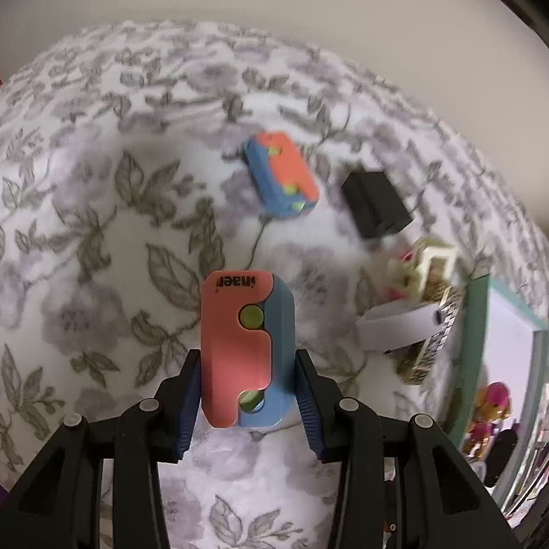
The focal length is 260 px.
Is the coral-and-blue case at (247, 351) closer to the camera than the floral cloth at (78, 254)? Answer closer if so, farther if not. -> closer
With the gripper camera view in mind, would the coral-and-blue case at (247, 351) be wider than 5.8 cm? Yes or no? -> no
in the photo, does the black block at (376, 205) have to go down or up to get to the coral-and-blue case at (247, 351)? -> down
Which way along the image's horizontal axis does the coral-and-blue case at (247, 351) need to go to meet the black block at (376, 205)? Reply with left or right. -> right
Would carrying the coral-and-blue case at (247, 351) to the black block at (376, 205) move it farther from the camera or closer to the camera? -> farther
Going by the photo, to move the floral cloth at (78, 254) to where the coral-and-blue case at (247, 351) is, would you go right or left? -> right
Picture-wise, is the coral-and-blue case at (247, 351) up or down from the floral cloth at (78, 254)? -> down
